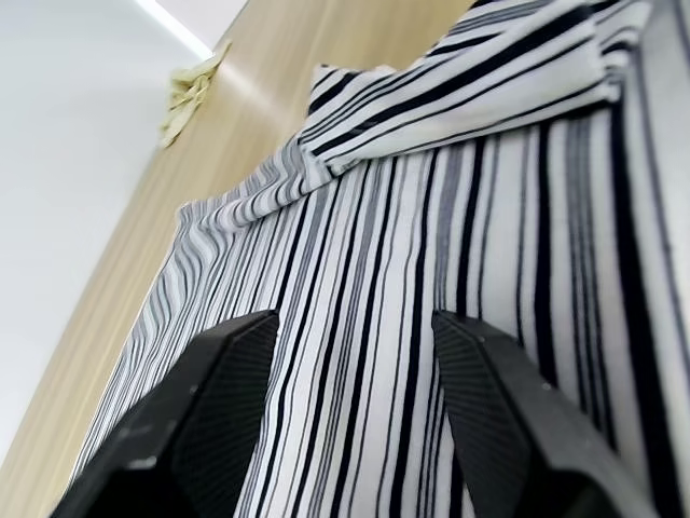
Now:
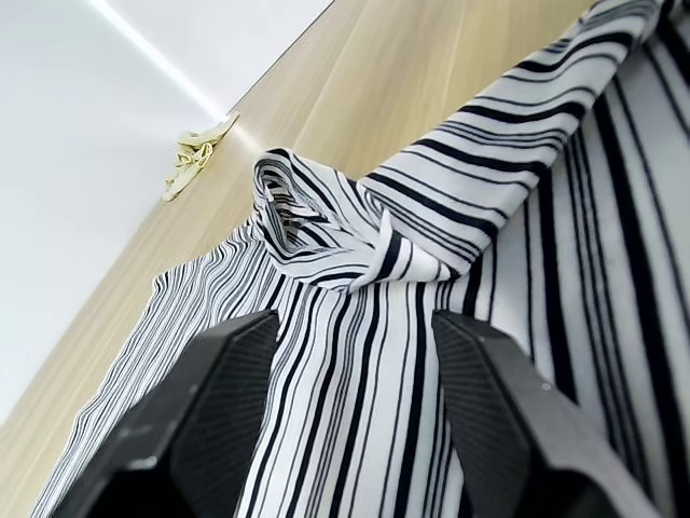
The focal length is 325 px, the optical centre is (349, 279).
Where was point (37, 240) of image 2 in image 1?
[54, 195]
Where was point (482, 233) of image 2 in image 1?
moved
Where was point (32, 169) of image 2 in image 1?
[37, 123]
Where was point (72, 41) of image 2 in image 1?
out of view
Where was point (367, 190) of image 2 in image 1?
moved
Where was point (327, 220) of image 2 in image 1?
moved
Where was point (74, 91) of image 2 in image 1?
[65, 36]
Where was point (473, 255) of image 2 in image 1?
moved
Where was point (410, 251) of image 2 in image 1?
moved
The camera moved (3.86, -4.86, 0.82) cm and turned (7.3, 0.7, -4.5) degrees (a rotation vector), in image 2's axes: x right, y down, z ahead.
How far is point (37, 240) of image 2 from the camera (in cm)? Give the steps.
In image 1: (54, 195)
Lens distortion: small
Corrected for the turn = (54, 195) rotated by (-7.3, -0.7, 4.5) degrees = (61, 215)
Parallax in y = 215 − 240 = -25 px
Pixels from centre = 215 − 279 = -64 px
Depth = (focal length × move down − pixels from centre × move ahead) ÷ parallax = (325 × (-4.86) − (-64) × 0.82) ÷ (-25) = (-1579.5 − (-52.48)) ÷ (-25) = -1527.02 ÷ (-25) = 61.1 cm
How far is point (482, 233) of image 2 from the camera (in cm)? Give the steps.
In image 1: it moved, so can't triangulate
Depth ≈ 11.9 cm
